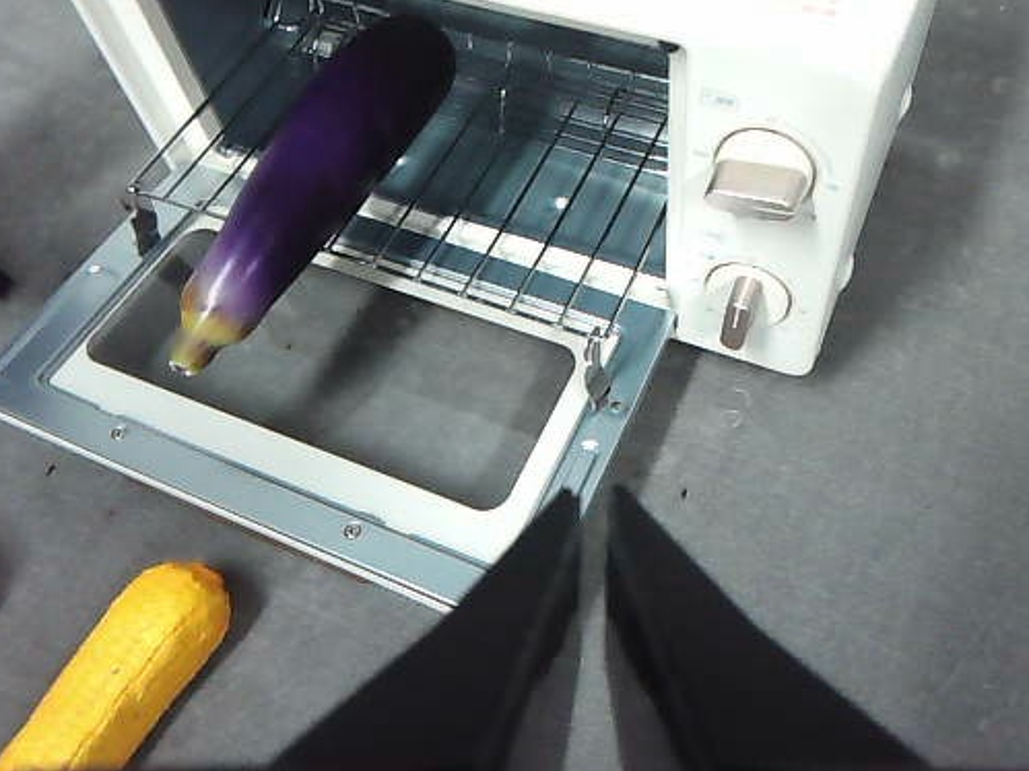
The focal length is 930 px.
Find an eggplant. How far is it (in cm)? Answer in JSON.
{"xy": [314, 172], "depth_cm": 42.6}
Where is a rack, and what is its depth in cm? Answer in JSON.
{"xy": [530, 211], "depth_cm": 50.9}
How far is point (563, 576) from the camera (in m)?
0.10
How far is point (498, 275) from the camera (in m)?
0.46
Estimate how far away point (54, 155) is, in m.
0.58
